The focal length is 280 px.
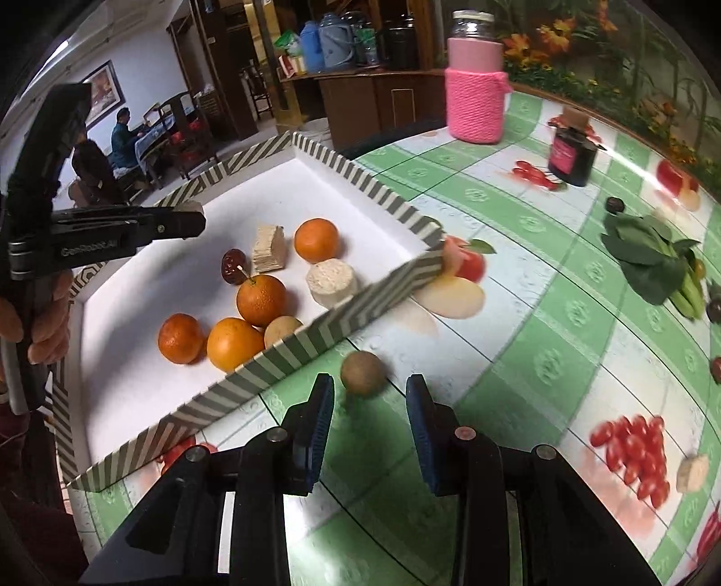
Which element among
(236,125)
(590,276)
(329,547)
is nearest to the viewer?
(329,547)

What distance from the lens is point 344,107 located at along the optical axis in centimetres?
119.4

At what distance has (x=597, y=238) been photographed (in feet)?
0.597

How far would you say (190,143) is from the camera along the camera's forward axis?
2.092 meters

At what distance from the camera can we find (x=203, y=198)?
24.0 cm

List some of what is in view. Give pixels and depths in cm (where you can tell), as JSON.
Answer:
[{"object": "small brown round fruit", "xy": [363, 373], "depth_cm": 12.9}, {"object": "pink knitted sleeve", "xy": [476, 97], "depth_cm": 23.9}, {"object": "dark jar", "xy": [571, 153], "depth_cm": 20.7}, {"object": "small tan fruit", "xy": [283, 331]}, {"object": "beige chunk", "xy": [694, 473]}, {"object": "dark red fruit", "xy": [235, 266], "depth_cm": 17.8}]

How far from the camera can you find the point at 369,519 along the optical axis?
103 millimetres

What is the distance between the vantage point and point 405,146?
29.6 cm

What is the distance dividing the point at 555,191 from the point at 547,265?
126mm

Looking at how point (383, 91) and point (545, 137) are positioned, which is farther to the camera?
point (383, 91)

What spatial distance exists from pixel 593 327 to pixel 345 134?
161.4 centimetres

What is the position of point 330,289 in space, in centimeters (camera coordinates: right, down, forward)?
(-2.1, -1.2, 15.5)

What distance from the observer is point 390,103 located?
1055 millimetres

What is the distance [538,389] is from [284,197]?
0.252 meters

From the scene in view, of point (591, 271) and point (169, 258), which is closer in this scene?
point (591, 271)

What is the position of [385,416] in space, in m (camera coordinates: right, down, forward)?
(0.009, 0.053, 0.132)

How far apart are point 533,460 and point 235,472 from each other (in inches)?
3.45

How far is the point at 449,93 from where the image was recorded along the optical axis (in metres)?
0.261
